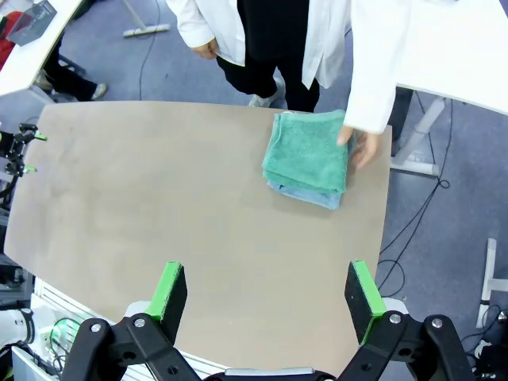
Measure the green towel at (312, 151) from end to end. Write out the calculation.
Actual size ≈ 15.9 cm
Endpoints: (267, 151), (347, 151)
Size in pixels = 347 - 267 = 80 px
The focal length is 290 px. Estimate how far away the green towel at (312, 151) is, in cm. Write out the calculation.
Distance from the camera = focal length · actual size / size in pixels = 290 · 15.9 / 80 = 57.6 cm
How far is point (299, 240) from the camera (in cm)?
58.5
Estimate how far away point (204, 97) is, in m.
1.777
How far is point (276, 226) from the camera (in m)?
0.600
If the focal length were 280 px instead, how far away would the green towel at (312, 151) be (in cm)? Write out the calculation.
Distance from the camera = focal length · actual size / size in pixels = 280 · 15.9 / 80 = 55.6 cm
